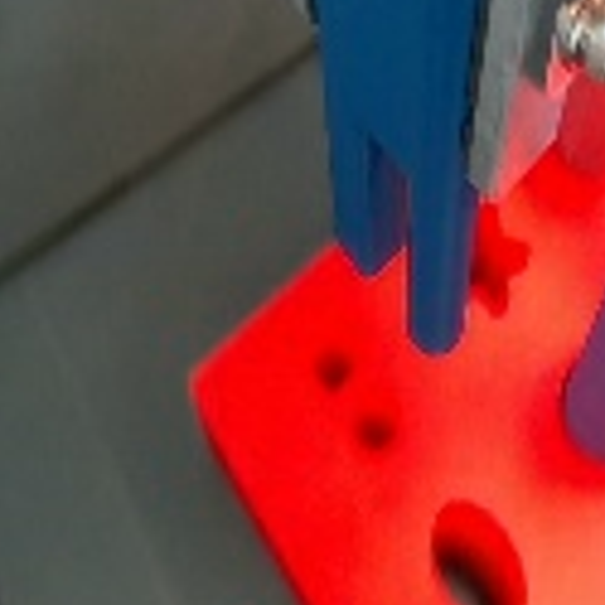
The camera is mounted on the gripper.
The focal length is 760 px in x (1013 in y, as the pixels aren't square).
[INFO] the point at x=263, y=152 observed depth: 397mm.
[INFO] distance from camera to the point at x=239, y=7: 396mm.
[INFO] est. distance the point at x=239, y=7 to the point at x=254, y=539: 203mm.
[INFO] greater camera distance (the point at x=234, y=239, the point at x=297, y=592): The point at x=234, y=239.
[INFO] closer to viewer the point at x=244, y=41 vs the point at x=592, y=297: The point at x=592, y=297.
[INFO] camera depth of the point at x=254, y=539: 325mm.
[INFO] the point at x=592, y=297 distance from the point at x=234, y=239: 172mm.
